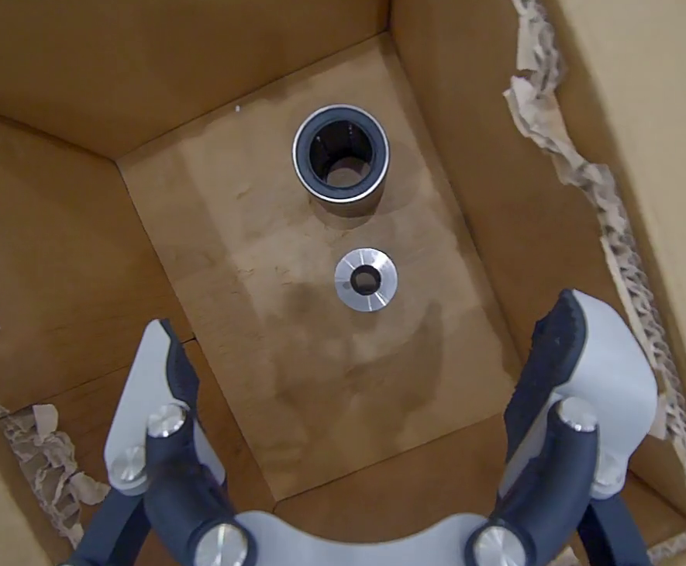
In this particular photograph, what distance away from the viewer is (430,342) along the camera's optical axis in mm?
266

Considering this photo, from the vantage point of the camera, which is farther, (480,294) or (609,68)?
(480,294)

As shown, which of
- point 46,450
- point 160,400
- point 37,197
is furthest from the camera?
point 37,197

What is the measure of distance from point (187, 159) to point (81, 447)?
0.647 ft

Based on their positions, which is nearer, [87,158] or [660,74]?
[660,74]

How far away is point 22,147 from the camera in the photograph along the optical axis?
19.9cm

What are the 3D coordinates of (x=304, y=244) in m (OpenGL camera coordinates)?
(-0.030, 0.027, -0.271)

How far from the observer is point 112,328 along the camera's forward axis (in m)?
0.206

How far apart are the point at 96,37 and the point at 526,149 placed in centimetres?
19.7

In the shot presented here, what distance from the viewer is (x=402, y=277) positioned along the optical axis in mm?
266

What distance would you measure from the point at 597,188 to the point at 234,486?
264 millimetres

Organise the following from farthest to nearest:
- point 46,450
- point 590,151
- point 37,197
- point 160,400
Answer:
point 37,197 > point 46,450 > point 590,151 > point 160,400

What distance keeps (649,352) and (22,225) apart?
26.8 cm

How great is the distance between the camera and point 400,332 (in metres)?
0.268

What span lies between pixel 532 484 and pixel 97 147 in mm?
304

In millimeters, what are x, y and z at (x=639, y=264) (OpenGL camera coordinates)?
(97, 6, -111)

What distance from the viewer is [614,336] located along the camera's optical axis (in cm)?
7.7

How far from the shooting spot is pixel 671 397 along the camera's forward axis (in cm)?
11.2

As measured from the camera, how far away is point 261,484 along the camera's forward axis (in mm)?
274

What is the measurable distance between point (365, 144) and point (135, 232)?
0.171m

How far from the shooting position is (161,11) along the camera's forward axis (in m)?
0.174

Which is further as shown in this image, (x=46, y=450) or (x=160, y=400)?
(x=46, y=450)

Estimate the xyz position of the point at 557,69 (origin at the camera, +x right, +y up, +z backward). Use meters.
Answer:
(0.069, 0.070, -0.113)
